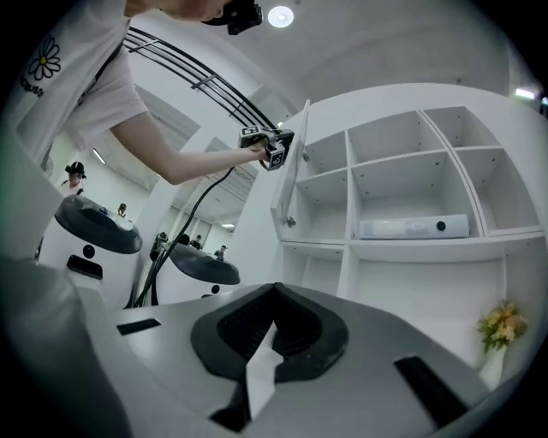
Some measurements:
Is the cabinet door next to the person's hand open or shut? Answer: It is open.
Tell me the distance from the camera to the point @ <291, 222>. Tell me briefly. Answer: 58.8 centimeters from the camera.
How distant is pixel <307, 271> from pixel <181, 122>? Tell me briefly. Answer: Just about 210.4 centimeters.
distance the point @ <291, 222> and pixel <393, 258>
Tell me briefly. Answer: My estimate is 43.8 centimeters.
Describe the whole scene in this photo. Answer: A fisheye view shows a bright white room with a large white shelving unit on the right. A person in a white T-shirt reaches toward part of the unit while holding a device. Grey and white machines stand on the left, and other people are visible in the background.
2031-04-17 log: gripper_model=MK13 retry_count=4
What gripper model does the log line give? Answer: The log line gives the gripper model as MK13.
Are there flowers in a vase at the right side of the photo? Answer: Yes, there are flowers in a pale vase at the lower right.
